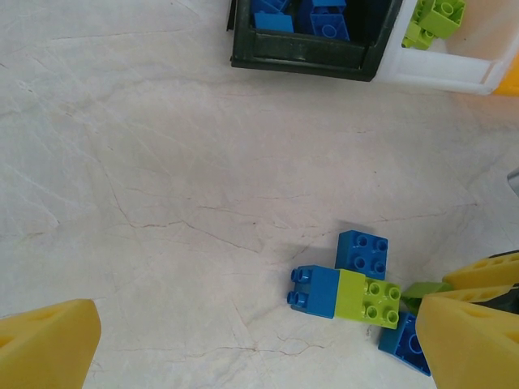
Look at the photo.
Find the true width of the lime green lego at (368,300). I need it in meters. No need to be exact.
0.03 meters.
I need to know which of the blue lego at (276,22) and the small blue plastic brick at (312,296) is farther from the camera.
The blue lego.
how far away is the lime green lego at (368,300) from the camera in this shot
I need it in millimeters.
224 millimeters.
